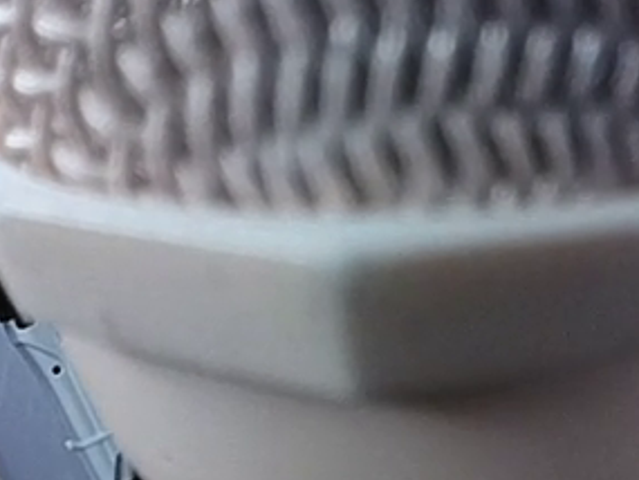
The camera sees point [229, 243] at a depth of 4.1 cm.
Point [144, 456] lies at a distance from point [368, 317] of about 2.3 cm.
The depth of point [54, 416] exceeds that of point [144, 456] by 69.5 cm.
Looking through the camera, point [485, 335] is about 4.0 cm away.
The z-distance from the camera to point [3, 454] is 74.9 cm.
